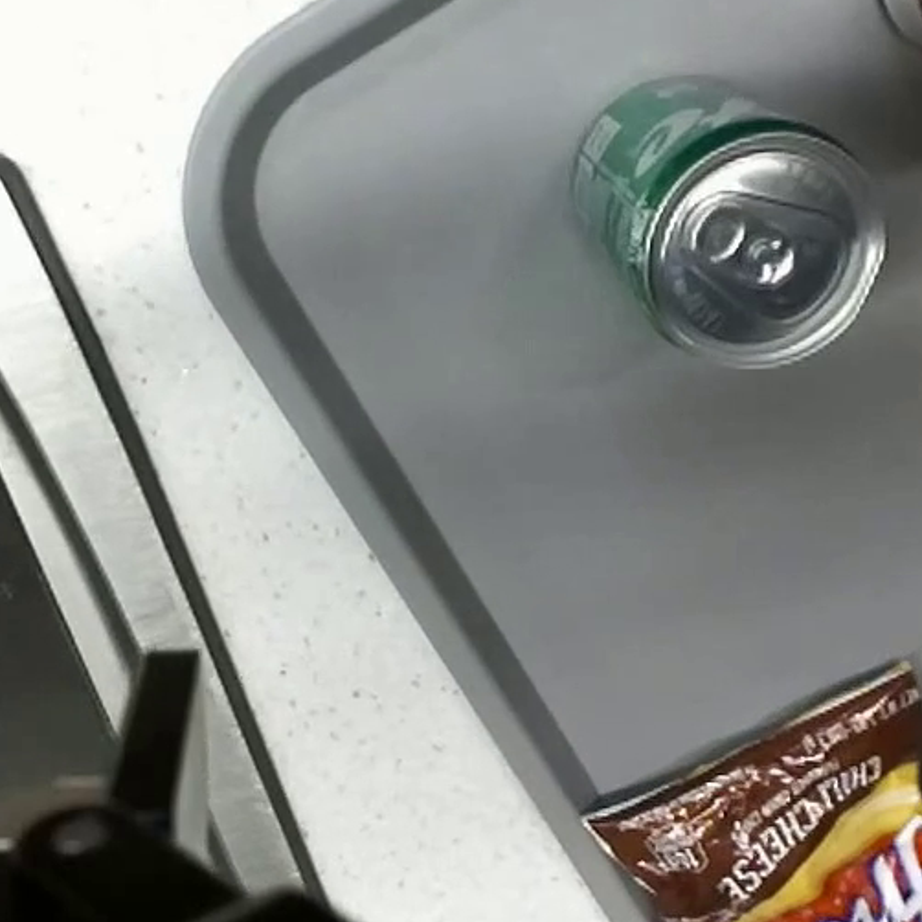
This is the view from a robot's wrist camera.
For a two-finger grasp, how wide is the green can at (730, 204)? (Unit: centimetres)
5.3 centimetres

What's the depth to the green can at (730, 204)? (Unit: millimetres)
300 millimetres

